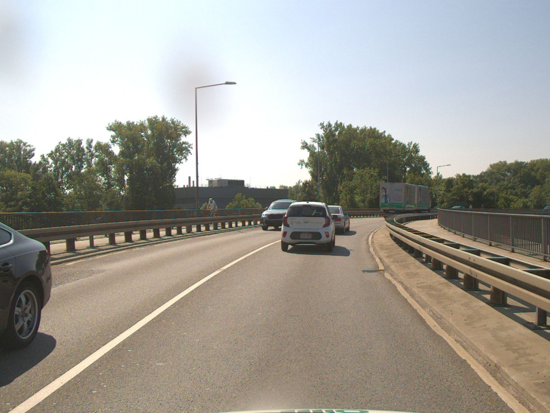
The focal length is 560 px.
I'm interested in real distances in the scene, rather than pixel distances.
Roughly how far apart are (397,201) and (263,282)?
4696 centimetres

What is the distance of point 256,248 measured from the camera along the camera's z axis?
56.9 ft

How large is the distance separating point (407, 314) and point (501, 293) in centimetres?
136

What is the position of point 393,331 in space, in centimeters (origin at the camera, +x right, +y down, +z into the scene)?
(137, 139, 643)

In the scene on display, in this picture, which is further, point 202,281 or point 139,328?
point 202,281

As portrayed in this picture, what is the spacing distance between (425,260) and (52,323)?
864 cm

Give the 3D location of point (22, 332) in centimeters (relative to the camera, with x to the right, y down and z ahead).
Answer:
(-278, 132, 621)

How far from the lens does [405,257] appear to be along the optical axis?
13.6 meters

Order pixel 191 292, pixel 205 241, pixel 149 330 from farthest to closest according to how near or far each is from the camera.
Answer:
pixel 205 241
pixel 191 292
pixel 149 330

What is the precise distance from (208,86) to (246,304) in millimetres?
28993

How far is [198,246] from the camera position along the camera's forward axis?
57.9ft

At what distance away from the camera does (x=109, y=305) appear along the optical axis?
7.79 metres

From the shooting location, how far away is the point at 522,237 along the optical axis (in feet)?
46.6

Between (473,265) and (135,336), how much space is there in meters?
4.61

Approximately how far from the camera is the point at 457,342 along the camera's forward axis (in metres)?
5.79

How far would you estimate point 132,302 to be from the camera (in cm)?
803

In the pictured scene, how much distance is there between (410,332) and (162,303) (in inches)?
139

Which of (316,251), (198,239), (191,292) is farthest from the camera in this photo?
(198,239)

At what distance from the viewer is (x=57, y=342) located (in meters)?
5.82

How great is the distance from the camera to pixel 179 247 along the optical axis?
1756 centimetres

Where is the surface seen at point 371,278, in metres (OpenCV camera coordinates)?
(1.87, 1.32, 10.67)

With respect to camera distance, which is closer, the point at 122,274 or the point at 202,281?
the point at 202,281

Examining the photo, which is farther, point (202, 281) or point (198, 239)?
point (198, 239)
